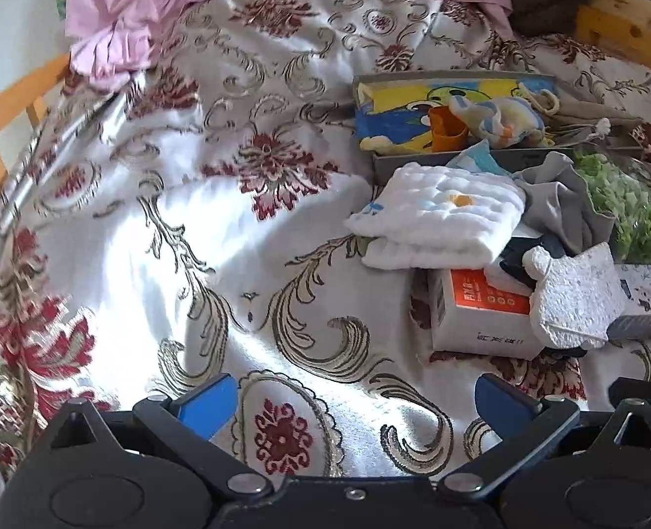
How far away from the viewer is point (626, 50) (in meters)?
0.46

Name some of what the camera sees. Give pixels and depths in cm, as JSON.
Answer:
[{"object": "grey garment", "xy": [561, 208], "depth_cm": 24.4}, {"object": "floral bedspread", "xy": [164, 223], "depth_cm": 24.6}, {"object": "orange-and-white carton", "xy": [479, 313], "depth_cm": 20.1}, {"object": "folded white quilted cloth", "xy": [438, 216], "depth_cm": 23.1}, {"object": "grey tray", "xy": [450, 80], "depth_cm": 52.3}, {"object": "white textured mitt-shaped sponge", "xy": [573, 301], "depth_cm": 18.8}]

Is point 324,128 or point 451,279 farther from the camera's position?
point 324,128

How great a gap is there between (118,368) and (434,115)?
390mm

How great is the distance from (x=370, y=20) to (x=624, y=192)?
1.739 feet

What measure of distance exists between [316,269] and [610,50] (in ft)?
2.64

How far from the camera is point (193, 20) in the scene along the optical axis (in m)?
0.60

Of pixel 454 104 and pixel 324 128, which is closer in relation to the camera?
pixel 454 104

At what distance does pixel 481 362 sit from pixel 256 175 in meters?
0.23

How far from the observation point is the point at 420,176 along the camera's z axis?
0.27 metres

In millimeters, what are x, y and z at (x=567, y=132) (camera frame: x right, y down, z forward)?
(272, -157, 337)

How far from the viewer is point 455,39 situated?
566mm

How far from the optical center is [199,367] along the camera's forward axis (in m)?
0.22

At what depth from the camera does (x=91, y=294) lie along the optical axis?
19.2cm

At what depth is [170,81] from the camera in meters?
0.52

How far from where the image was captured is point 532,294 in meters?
0.20

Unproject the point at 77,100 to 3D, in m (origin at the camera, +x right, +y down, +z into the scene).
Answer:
(-0.425, -0.283, 0.478)
